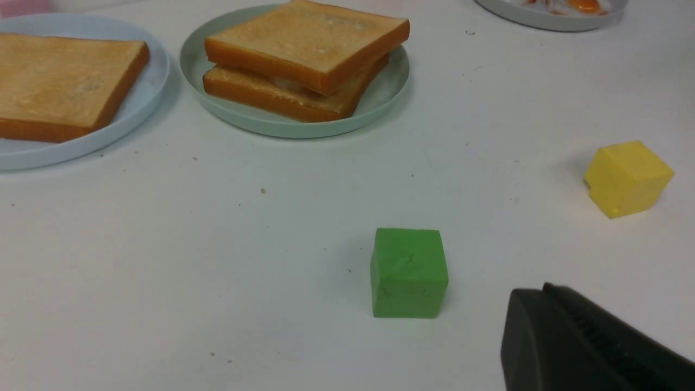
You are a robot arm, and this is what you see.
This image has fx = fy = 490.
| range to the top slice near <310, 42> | 359 millimeters. |
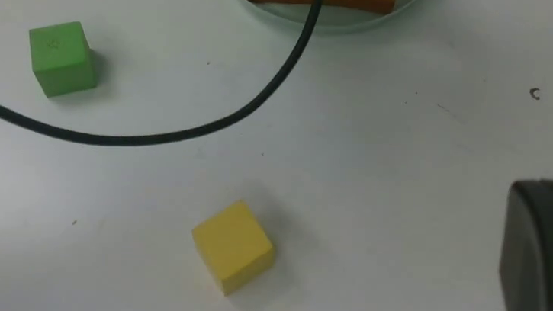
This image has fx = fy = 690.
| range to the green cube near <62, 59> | 461 millimeters. |
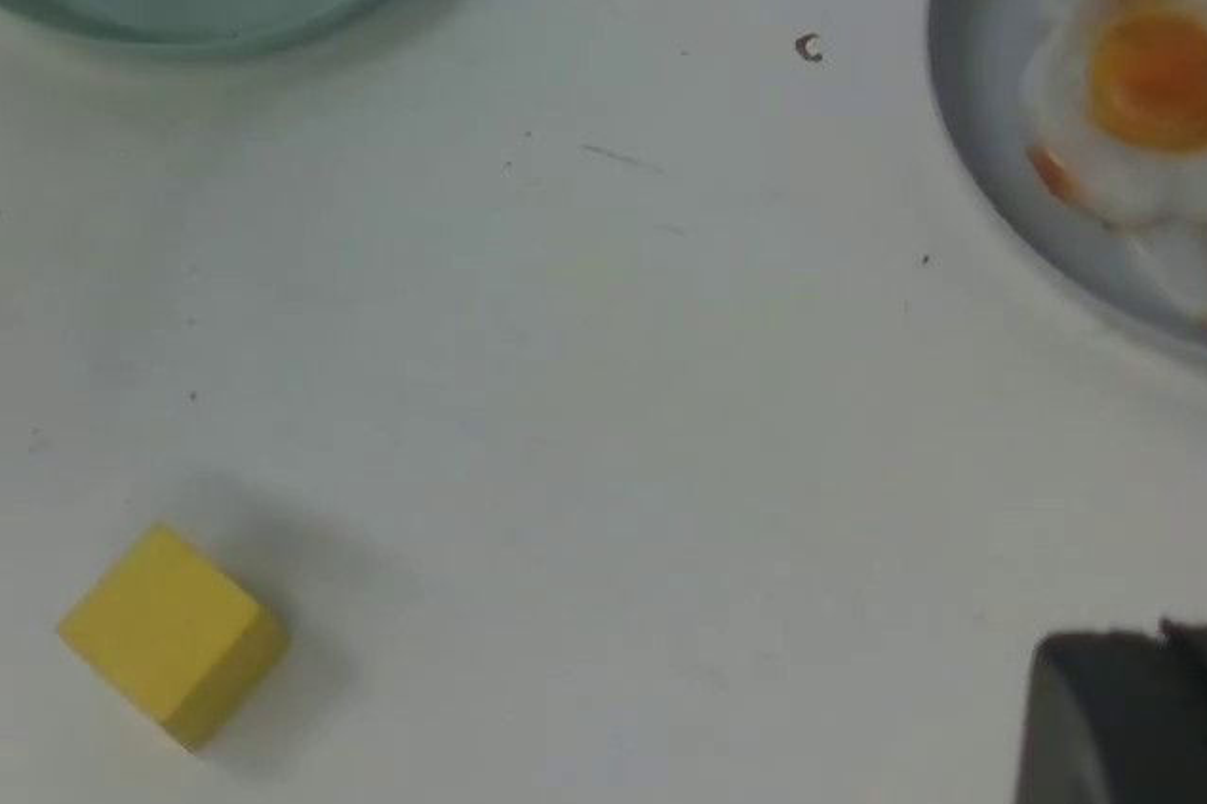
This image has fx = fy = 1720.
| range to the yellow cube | 399 millimeters. |
